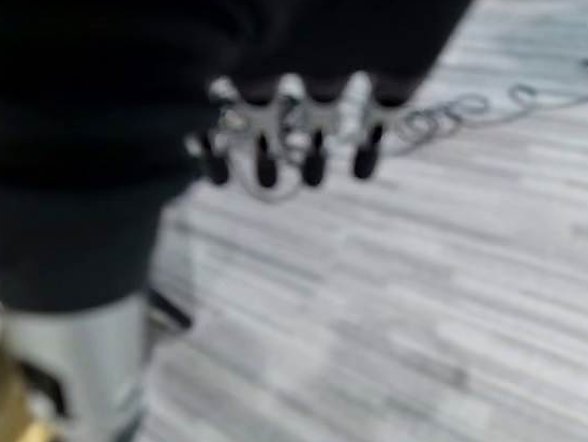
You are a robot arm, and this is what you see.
Question: Point (377, 231) — depth (mm)?
Answer: approx. 786 mm

Question: What's the length of the vector from point (176, 368) to point (497, 223) (mm)?
Answer: approx. 742 mm

Question: depth from camera for point (377, 428)
Answer in mm.
Answer: approx. 522 mm

Question: Point (469, 86) closer than point (497, 223)? (yes/no)
Answer: no

